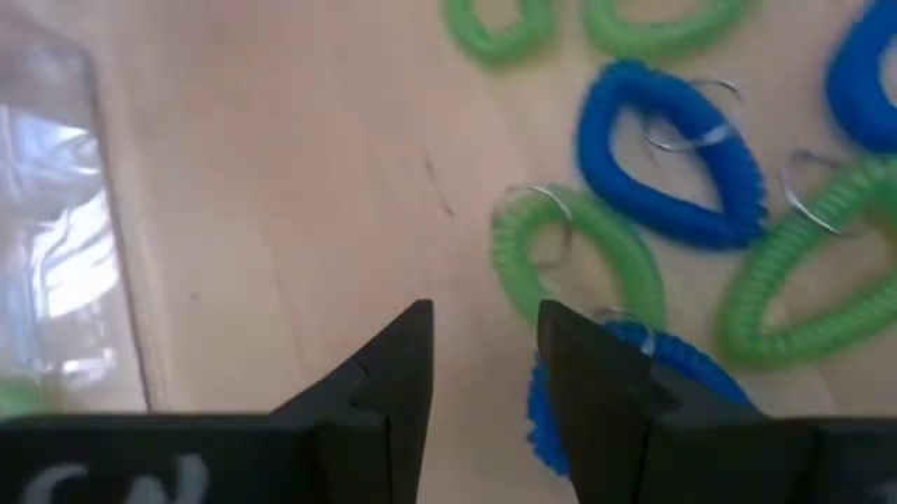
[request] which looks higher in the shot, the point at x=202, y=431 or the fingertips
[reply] In the shot, the fingertips appear higher than the point at x=202, y=431.
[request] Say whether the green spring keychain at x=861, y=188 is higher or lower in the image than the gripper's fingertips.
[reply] In the image, the green spring keychain at x=861, y=188 appears higher than the gripper's fingertips.
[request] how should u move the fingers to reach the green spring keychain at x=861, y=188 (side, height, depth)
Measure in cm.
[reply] Estimate: 9.6 cm right, 3.0 cm up and 1.8 cm forward.
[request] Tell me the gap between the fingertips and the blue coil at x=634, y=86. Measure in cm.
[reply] 8.3 cm in a straight line.
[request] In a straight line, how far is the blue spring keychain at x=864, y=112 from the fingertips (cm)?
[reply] Around 11.0 cm, I'd say.
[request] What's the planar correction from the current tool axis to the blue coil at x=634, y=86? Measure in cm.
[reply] To center the blue coil at x=634, y=86 on the tool axis, the gripper moves 4.4 cm right and 5.4 cm up.
